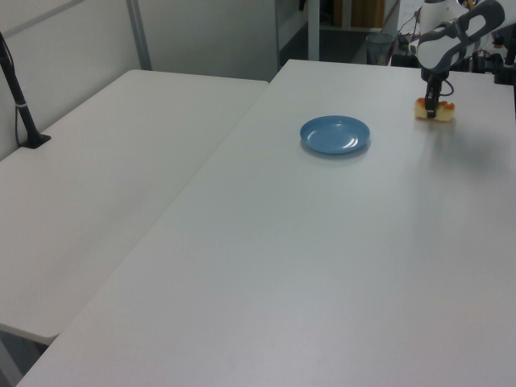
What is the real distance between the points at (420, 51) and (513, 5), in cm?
23.9
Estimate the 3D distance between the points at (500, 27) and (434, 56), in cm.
16.3
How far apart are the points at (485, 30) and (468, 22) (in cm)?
4.2
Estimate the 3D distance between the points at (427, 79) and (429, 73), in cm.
2.0
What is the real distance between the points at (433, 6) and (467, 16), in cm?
17.3
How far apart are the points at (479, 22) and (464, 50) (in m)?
0.137
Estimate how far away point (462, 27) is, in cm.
107.3
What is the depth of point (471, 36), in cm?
106.8
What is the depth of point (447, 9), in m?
1.198
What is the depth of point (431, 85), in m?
1.365
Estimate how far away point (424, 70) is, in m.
1.351
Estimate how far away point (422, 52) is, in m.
1.184
